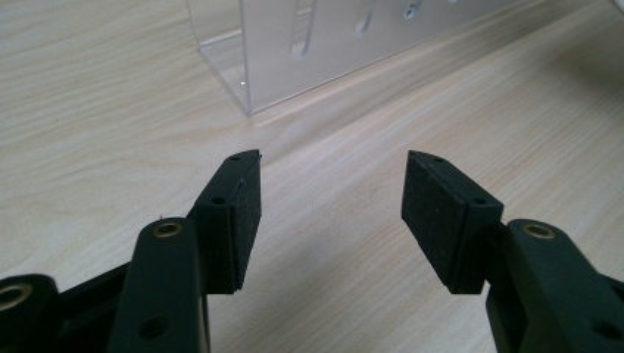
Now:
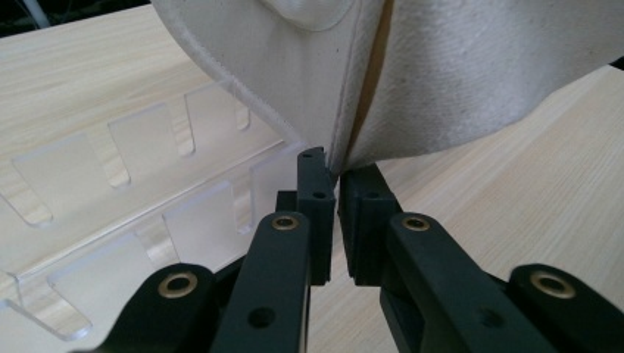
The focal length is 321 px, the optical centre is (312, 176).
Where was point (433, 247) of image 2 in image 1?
on the gripper
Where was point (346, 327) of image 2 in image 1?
[477, 114]
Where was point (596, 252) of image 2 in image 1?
out of view
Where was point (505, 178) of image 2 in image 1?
[603, 38]
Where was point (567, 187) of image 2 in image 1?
out of view
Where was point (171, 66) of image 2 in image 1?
out of view
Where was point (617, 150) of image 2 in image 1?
out of view
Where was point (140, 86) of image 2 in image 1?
out of view
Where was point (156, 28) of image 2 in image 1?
out of view
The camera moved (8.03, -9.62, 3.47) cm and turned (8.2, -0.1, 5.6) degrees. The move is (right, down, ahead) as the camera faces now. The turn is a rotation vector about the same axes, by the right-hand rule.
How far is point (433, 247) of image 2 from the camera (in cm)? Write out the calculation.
In image 1: it moves with the camera, so can't triangulate
Estimated depth ≈ 6.8 cm
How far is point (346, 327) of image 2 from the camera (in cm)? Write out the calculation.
In image 1: (477, 114)
Lens distortion: small
Corrected for the turn = (477, 114) rotated by (-8.2, 0.1, -5.6) degrees = (470, 145)
Shift in y = 145 − 327 = -182 px
Pixels from centre = 145 − 176 = -31 px
Depth = (focal length × move down − pixels from centre × move ahead) ÷ shift = (321 × (-9.62) − (-31) × 3.47) ÷ (-182) = (-3088.02 − (-107.57)) ÷ (-182) = -2980.45 ÷ (-182) = 16.4 cm
